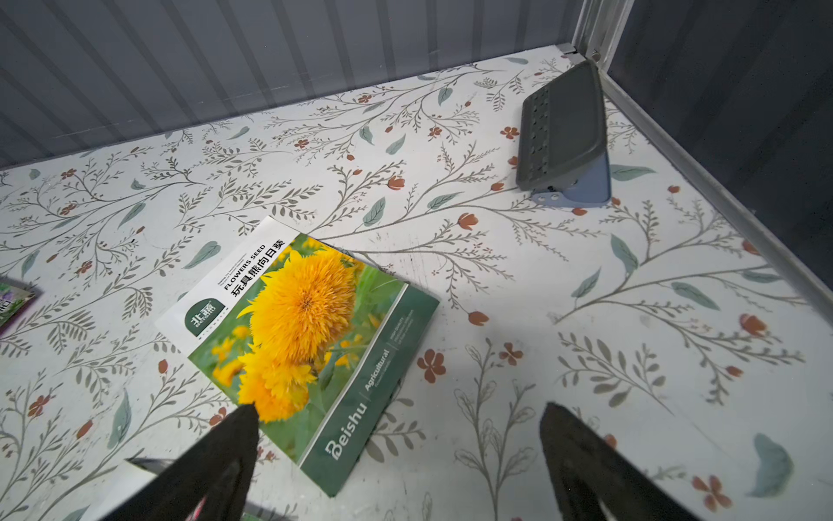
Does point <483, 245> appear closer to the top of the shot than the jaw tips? Yes.
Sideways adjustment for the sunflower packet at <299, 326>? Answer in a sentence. That's 7.2 centimetres to the left.
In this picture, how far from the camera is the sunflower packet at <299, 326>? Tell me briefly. Close to 19.9 centimetres.
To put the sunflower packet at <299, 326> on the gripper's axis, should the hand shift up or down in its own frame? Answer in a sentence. The gripper should go down.
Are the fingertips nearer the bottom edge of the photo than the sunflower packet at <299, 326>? Yes.
